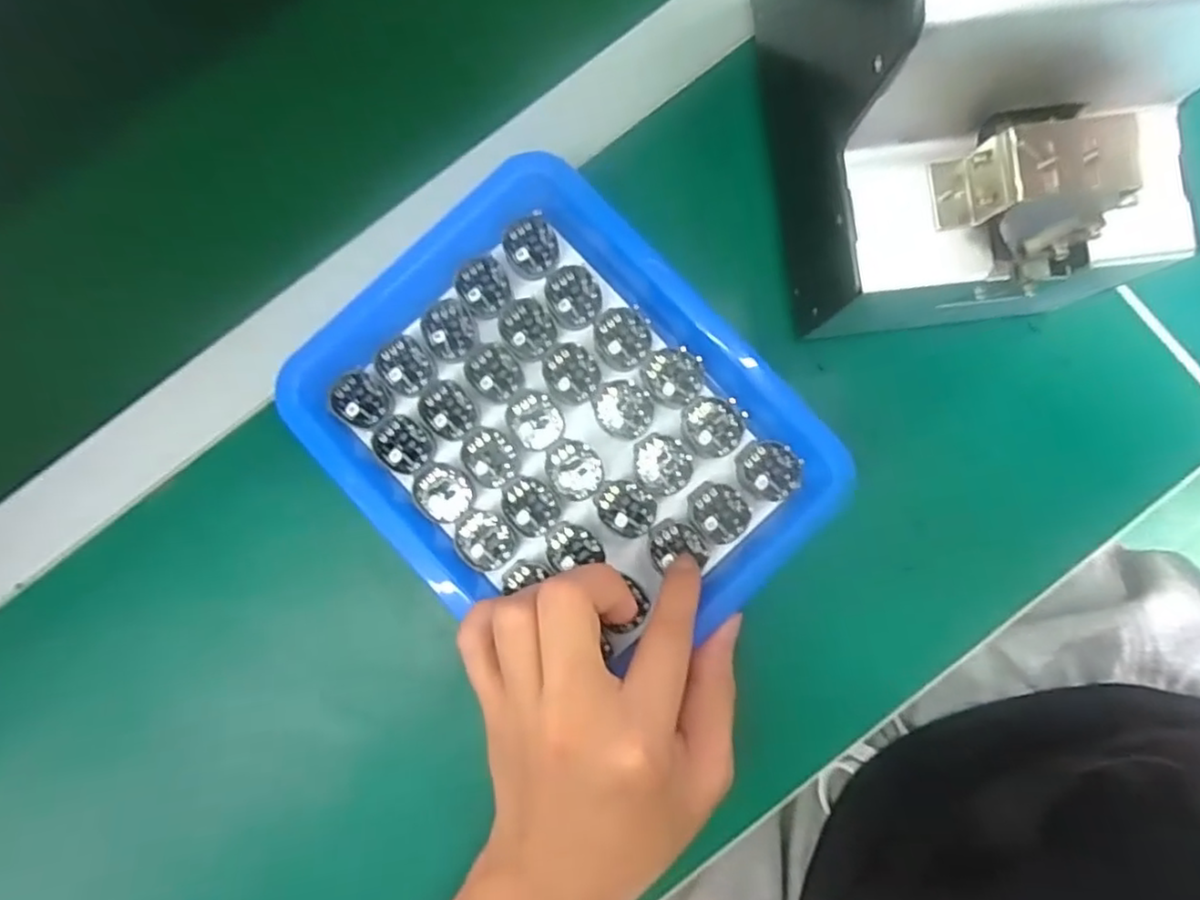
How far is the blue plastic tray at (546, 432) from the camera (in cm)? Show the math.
Edges: (392, 263), (733, 615)
Real size ≈ 22.2 cm
Size in pixels = √((733 - 392)² + (615 - 263)²) = 490 px
Focal length ≈ 680 px
Distance = focal length × real size / size in pixels = 680 × 22.2 / 490 = 30.8 cm
